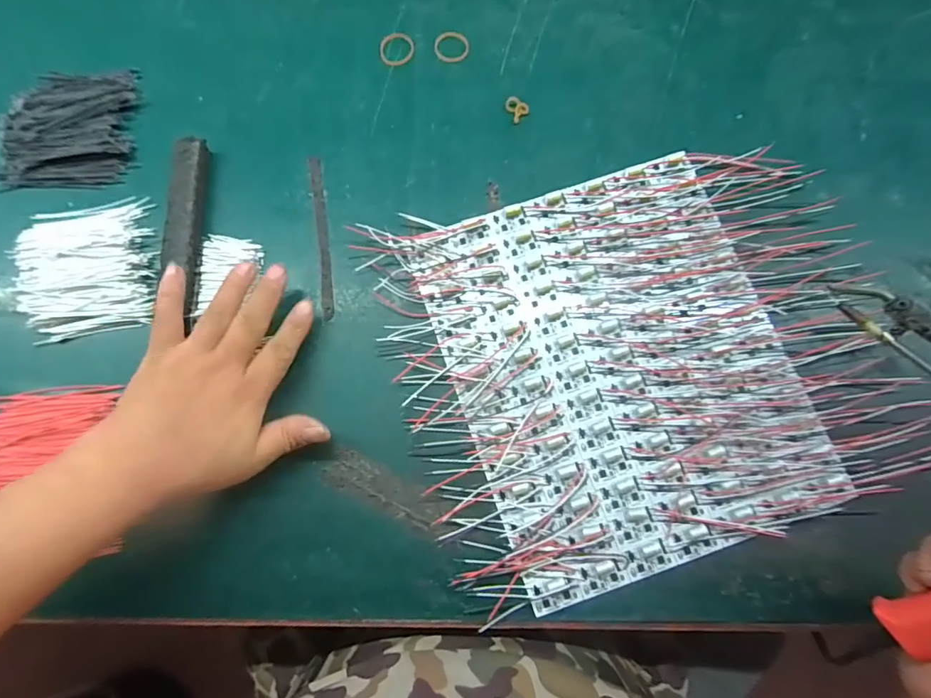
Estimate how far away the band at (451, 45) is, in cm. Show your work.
Edges: (433, 47), (470, 47)
Physical size: about 3.2 cm
Size in the image = 470 - 433 = 37 px
Focal length: about 490 px
Distance from the camera = focal length * physical size / size in the image = 490 * 3.2 / 37 = 42.4 cm
